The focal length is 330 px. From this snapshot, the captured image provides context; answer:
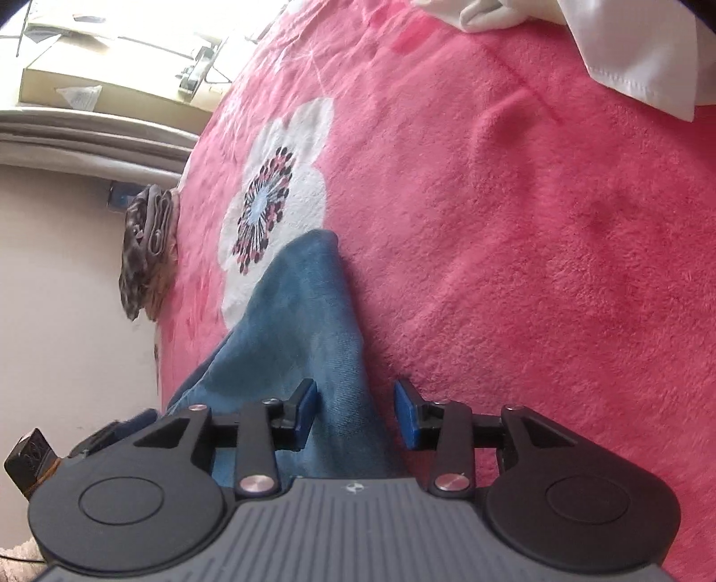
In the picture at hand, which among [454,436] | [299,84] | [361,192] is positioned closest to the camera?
[454,436]

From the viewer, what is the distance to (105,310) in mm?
1215

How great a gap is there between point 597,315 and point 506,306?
3.7 cm

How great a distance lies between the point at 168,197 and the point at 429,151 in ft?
2.36

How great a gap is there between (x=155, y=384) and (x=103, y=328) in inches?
14.15

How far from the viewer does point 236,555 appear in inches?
1.47

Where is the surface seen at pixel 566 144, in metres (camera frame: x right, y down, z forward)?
(0.082, -0.066, 0.102)

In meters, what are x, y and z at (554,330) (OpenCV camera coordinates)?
(0.071, 0.008, 0.106)

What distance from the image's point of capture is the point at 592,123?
92 mm

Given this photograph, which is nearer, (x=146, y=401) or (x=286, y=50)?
(x=286, y=50)

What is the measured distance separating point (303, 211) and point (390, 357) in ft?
0.40

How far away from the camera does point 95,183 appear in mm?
1313

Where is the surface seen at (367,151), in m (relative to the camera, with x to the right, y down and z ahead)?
(0.005, -0.093, 0.180)

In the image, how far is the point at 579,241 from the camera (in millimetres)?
100

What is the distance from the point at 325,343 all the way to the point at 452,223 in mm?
77

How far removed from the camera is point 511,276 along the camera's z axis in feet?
0.39

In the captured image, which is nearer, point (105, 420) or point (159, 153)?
point (105, 420)

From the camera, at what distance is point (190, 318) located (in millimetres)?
415

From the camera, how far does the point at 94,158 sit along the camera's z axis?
1.11 metres

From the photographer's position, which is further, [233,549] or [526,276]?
[526,276]

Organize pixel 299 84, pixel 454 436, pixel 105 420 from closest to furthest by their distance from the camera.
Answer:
pixel 454 436
pixel 299 84
pixel 105 420

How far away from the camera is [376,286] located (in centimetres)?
16.8

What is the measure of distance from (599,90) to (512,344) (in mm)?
114
